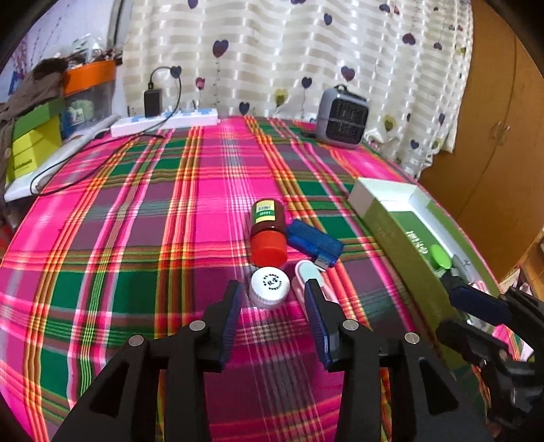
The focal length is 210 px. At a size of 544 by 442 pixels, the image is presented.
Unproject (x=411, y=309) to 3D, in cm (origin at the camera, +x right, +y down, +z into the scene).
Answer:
(13.3, 7.4, 15.5)

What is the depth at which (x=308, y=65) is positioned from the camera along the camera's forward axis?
0.52 metres

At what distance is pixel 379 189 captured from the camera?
0.26 meters

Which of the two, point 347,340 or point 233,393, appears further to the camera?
point 233,393

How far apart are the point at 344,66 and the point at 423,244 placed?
28.08 inches

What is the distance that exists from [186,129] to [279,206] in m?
0.33

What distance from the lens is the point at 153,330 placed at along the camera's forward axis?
0.373 feet

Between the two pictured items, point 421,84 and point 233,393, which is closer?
point 233,393

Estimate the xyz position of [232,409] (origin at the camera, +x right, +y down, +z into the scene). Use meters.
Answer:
(-0.023, 0.104, 0.088)

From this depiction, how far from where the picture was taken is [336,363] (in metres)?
0.06

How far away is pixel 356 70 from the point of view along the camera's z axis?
1.848 feet

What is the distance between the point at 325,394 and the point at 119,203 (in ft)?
0.87

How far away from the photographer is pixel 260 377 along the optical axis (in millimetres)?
106

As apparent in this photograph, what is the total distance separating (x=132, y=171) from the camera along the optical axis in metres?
0.24

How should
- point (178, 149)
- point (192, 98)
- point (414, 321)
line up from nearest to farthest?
1. point (414, 321)
2. point (178, 149)
3. point (192, 98)

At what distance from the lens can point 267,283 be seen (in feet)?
0.45

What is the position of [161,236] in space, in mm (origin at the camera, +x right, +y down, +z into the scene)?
(-100, 5, 172)

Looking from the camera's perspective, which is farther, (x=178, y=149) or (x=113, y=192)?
(x=178, y=149)

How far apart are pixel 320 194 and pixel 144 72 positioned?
2.167ft

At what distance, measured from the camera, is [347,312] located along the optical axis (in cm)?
14.9

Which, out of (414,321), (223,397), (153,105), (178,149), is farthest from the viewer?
(153,105)

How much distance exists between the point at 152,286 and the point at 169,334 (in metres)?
0.04

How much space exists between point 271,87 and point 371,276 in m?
0.68
